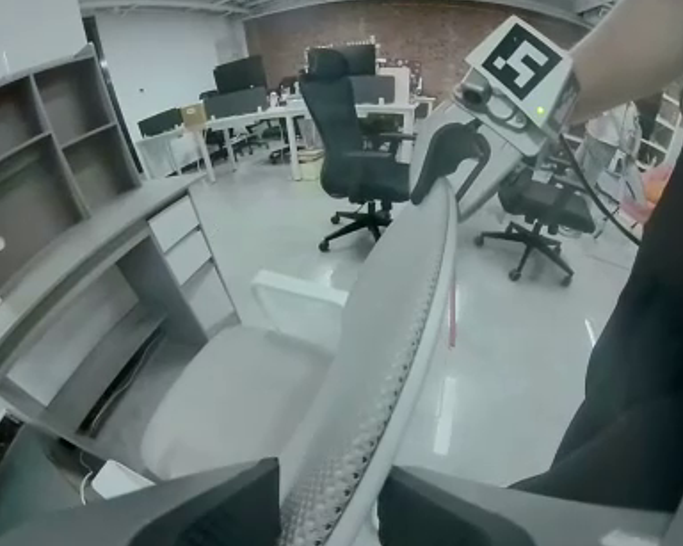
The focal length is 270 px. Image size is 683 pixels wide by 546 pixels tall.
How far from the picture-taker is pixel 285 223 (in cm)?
222.8

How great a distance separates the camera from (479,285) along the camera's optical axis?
1514mm

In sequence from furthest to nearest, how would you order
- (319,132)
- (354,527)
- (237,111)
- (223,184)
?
1. (223,184)
2. (237,111)
3. (319,132)
4. (354,527)

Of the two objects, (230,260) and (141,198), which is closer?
(141,198)

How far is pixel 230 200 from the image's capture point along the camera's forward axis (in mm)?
2804

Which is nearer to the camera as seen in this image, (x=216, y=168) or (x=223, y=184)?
(x=223, y=184)

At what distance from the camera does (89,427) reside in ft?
2.62

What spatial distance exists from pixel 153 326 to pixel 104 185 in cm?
65.5

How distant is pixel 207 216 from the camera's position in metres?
2.52

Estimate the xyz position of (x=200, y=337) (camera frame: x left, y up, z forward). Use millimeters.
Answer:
(649, -273, 1106)

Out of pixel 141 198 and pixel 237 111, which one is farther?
pixel 237 111

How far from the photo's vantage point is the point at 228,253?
1.91m

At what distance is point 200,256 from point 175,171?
4035mm

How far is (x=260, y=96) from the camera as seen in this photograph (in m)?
2.69

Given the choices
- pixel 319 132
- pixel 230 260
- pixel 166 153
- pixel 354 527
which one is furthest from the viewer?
pixel 166 153

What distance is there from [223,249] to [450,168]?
76.11 inches

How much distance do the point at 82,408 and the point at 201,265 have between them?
28.49 inches

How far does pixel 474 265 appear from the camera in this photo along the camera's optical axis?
5.486 ft

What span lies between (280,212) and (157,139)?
260.4cm

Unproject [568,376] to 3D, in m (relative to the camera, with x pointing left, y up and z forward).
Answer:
(-1.084, -0.426, 0.993)

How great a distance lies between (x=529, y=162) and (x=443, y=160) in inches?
3.61

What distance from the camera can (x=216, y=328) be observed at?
117.7 centimetres

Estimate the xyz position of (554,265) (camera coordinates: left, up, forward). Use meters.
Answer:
(-1.514, 0.117, 1.681)
